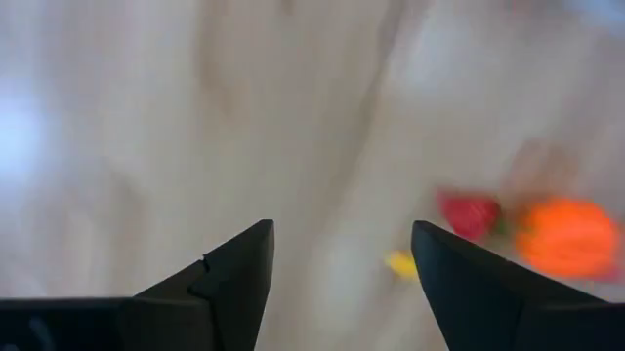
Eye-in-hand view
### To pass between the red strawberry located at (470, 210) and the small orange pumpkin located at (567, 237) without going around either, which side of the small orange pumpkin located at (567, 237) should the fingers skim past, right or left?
Left.

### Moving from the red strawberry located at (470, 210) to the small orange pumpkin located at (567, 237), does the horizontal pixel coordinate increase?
Yes.

